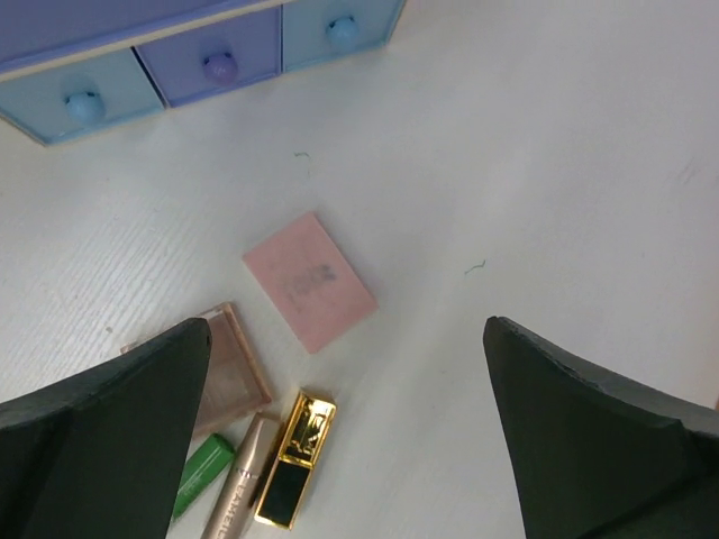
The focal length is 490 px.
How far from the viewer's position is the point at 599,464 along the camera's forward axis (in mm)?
82

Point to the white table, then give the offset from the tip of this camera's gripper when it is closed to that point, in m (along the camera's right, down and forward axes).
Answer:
(573, 168), offset (0.154, -0.087, 0.191)

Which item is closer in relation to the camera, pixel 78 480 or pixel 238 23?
pixel 78 480

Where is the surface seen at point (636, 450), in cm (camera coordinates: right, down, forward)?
(4.0, 2.7, 7.1)

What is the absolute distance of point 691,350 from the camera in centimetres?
34.2

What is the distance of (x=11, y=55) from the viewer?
20.5 cm

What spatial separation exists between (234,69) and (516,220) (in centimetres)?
20.2

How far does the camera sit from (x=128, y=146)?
29.6 cm

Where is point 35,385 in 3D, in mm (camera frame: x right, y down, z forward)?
(-188, 68, 276)

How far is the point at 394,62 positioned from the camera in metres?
0.327

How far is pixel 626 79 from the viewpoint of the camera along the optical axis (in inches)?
13.90

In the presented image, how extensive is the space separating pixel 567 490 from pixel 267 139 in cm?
26.9

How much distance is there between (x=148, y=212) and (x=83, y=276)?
0.054 m

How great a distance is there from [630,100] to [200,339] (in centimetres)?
35.3

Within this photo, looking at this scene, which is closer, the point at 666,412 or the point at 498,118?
the point at 666,412

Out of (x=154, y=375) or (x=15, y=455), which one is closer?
(x=15, y=455)

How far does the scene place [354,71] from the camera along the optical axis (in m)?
0.323

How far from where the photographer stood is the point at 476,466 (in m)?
0.311
